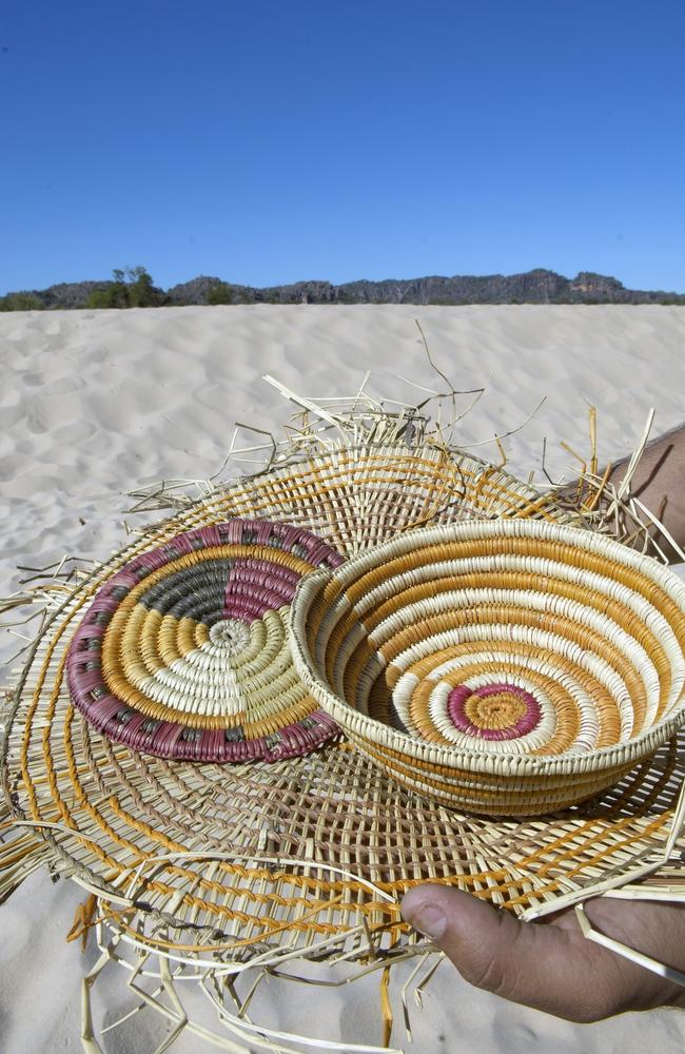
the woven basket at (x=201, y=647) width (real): 18.0 centimeters.
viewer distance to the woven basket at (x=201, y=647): 65.4 centimeters.
